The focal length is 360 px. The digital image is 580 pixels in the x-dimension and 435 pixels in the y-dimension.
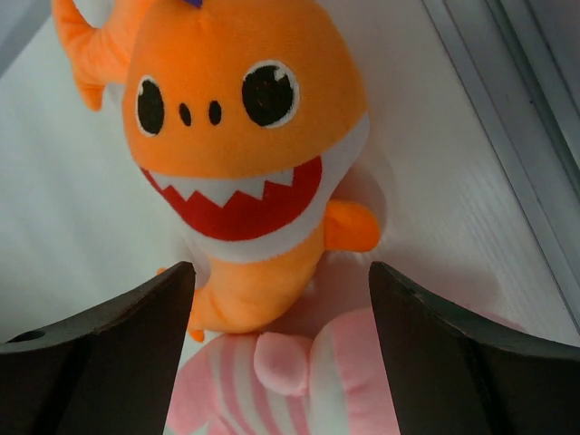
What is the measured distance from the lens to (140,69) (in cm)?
13.8

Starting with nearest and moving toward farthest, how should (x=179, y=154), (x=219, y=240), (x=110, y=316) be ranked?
(x=110, y=316)
(x=179, y=154)
(x=219, y=240)

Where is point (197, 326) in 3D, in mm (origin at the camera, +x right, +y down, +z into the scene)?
(-61, 69, 231)

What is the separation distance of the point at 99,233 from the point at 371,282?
0.813 ft

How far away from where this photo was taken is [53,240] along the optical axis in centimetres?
32.4

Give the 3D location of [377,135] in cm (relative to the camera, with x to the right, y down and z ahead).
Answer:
(4.9, -4.7, 19.8)

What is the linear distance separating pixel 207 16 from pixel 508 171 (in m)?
0.16

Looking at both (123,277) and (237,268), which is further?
(123,277)

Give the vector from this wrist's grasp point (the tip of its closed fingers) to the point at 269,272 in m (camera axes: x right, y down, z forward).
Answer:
(-0.006, 0.006, 0.027)

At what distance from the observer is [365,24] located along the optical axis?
0.611ft

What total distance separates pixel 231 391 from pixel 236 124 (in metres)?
0.15

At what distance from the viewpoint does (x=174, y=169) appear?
142mm

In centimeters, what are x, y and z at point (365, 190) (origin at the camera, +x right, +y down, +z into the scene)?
(4.4, -1.7, 20.8)

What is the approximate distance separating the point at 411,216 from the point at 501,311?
0.07m

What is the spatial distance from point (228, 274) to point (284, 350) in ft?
0.16

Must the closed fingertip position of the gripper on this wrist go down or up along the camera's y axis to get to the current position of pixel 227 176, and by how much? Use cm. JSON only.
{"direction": "up", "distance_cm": 3.7}

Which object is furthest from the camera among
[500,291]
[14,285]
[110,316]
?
[14,285]

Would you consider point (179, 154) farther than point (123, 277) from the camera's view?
No

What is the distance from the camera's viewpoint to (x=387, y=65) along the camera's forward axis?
0.19 metres

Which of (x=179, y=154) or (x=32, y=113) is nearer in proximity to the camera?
(x=179, y=154)

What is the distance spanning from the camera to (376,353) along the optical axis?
0.529 ft

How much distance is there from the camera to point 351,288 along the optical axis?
22.7cm

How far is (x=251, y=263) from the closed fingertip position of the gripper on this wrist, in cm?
2.6

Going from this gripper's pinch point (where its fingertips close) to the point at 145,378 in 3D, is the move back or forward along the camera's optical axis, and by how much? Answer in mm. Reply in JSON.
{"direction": "back", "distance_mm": 52}

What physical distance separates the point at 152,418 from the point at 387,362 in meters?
0.08

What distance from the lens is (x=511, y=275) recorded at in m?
0.19

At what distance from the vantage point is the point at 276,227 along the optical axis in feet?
0.51
